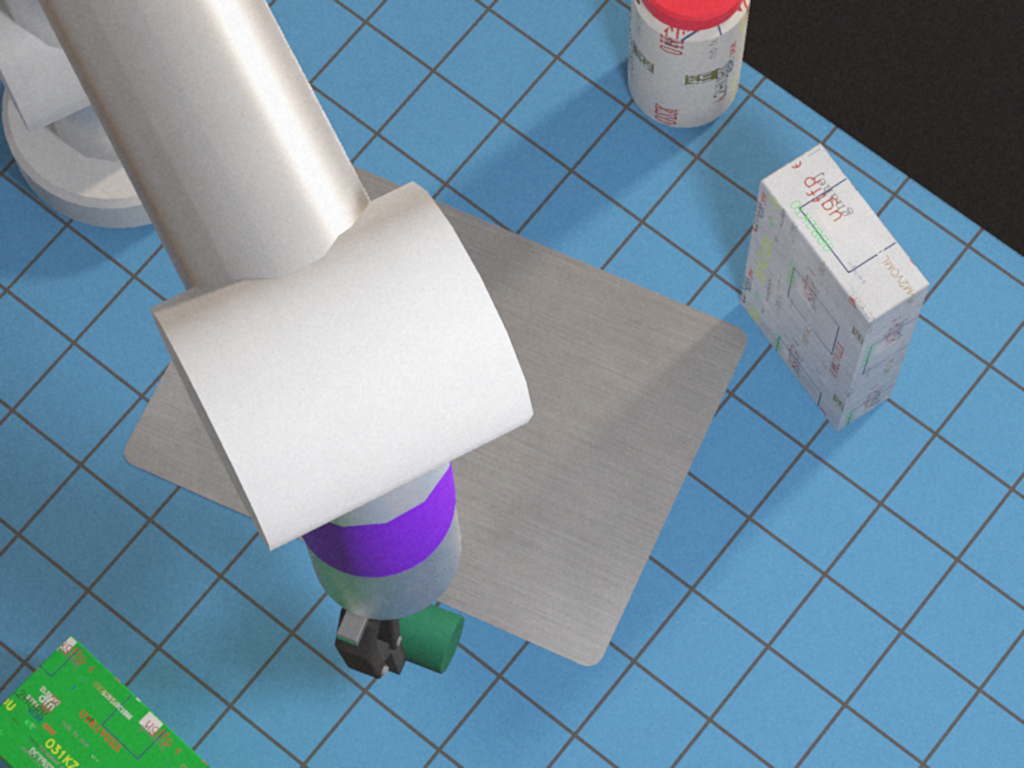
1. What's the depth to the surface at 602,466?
Around 4.7 feet.
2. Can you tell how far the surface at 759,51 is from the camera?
Around 7.1 feet.
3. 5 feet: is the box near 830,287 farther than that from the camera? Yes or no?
No.
